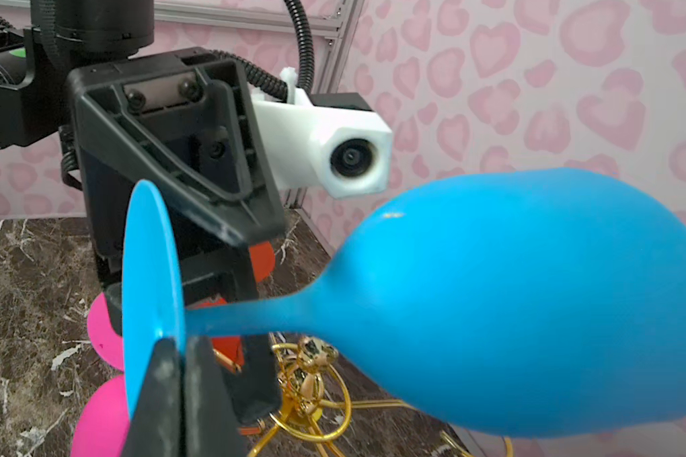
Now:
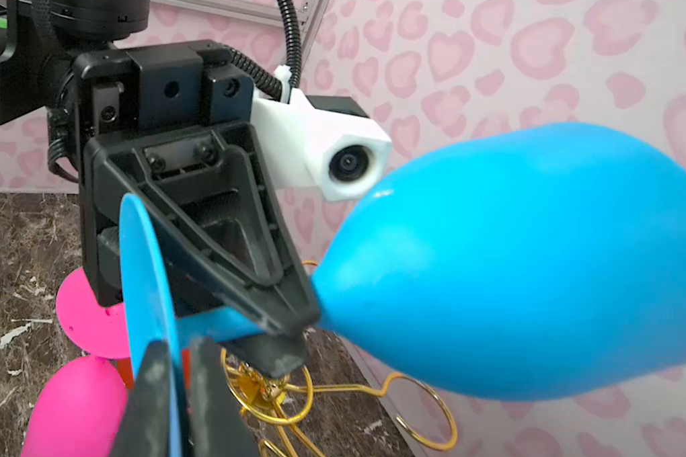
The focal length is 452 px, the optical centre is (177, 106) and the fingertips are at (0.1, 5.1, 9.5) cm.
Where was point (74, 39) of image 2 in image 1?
[86, 60]
